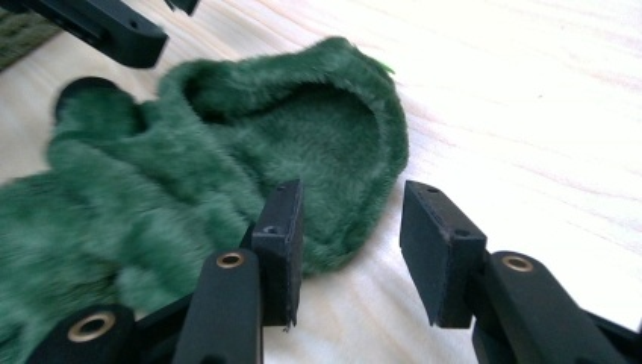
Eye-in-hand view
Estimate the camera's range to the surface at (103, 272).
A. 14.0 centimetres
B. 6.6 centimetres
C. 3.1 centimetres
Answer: A.
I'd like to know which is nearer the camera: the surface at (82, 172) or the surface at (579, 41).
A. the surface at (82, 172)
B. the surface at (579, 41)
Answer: A.
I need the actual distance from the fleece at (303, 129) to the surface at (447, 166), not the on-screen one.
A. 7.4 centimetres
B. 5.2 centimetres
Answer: A.
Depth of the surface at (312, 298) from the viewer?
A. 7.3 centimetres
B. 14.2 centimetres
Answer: B.
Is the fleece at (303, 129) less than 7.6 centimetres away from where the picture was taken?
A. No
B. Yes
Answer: A.
